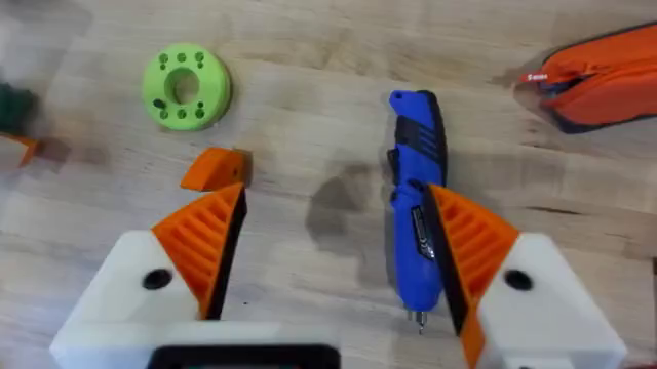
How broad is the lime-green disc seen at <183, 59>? The lime-green disc seen at <183, 59> measures 8.9 cm across.
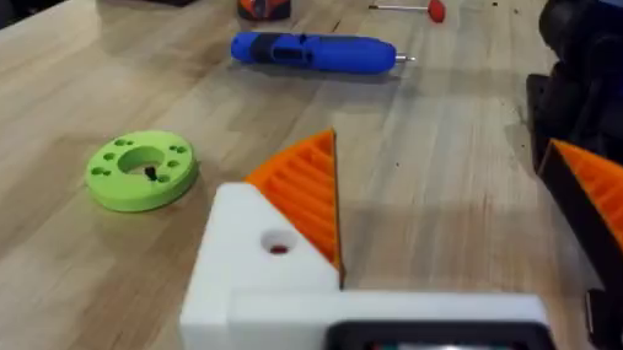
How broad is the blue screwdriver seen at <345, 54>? The blue screwdriver seen at <345, 54> measures 4.0 cm across.
